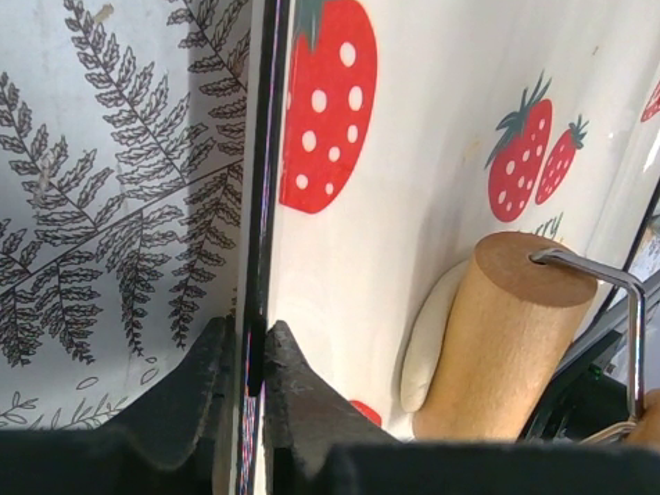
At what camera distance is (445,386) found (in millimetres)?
235

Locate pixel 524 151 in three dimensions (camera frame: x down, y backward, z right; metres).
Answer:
(-0.038, -0.252, 0.077)

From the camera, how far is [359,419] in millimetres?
87

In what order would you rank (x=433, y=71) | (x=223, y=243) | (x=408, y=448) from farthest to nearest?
(x=433, y=71) > (x=223, y=243) > (x=408, y=448)

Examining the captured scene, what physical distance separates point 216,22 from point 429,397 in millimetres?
182

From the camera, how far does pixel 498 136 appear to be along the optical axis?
0.745 feet

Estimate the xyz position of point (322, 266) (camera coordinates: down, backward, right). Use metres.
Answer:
(0.006, -0.172, -0.003)

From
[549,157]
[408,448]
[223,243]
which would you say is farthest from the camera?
[549,157]

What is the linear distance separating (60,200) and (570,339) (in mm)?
176

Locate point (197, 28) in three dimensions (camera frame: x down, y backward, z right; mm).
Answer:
(-41, -109, -25)

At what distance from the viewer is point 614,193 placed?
383mm

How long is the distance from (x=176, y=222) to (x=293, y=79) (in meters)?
0.042

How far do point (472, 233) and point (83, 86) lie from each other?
177 millimetres

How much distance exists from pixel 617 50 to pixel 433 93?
0.492ft

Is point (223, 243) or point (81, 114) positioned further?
point (223, 243)

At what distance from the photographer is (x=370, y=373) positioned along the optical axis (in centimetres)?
22.4

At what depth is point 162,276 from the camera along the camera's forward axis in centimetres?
12.7

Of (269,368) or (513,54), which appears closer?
(269,368)

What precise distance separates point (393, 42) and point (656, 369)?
0.768 m

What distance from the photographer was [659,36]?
32.4cm

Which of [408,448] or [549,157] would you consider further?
[549,157]

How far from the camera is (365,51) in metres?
0.150

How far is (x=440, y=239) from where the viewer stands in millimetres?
224
